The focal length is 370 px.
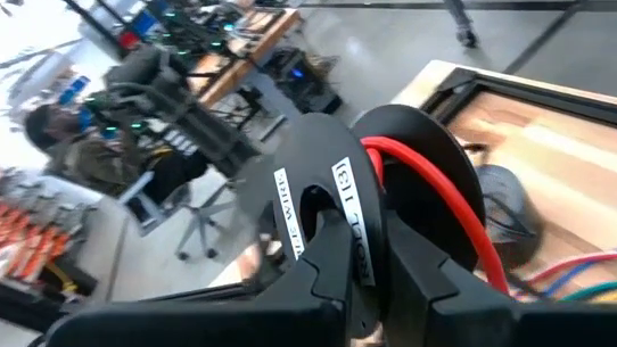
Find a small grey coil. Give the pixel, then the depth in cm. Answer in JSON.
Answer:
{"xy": [499, 207], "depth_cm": 37.9}

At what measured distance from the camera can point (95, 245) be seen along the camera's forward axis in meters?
4.58

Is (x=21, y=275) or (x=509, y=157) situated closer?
(x=509, y=157)

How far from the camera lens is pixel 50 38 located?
4224 mm

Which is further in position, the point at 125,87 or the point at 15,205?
the point at 15,205

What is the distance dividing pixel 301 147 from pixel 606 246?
396mm

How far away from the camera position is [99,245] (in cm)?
442.6

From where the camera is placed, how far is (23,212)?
14.369 ft

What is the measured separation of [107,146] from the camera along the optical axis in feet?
7.38

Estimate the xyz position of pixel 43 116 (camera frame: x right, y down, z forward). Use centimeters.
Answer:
(-150.4, -32.5, 214.3)

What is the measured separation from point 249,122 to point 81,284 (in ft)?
7.25

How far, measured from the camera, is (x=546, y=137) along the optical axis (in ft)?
1.58

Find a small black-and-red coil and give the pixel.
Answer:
[408, 168]

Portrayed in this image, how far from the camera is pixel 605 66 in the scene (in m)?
1.39

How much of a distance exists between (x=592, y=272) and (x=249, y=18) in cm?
241.8

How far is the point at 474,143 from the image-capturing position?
1.780ft

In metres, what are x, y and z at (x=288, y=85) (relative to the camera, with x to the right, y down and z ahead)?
(-0.140, -0.630, 2.640)

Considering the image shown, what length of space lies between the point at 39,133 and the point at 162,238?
136.6 centimetres

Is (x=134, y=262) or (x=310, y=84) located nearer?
(x=310, y=84)
